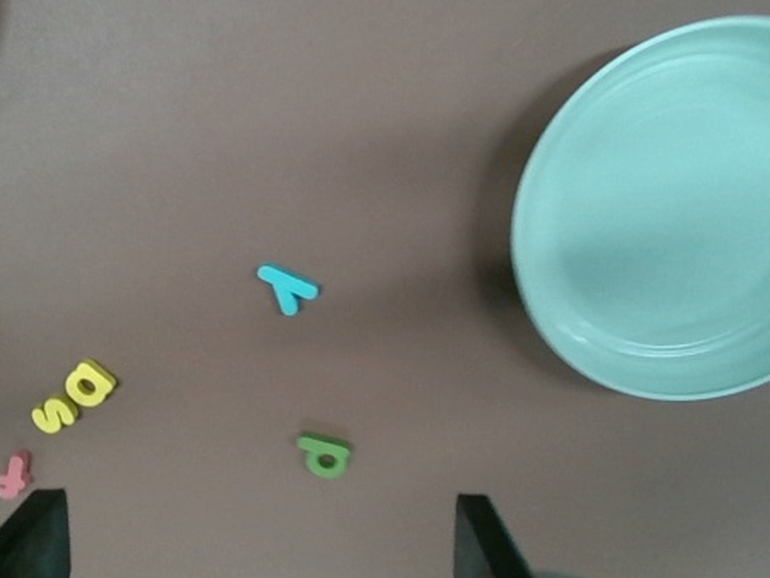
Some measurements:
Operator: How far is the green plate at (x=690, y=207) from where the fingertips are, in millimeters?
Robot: 298 millimeters
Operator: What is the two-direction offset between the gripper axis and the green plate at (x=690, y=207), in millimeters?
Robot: 216 millimeters to the right, 70 millimeters up
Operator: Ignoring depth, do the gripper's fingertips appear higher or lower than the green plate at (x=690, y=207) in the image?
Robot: lower
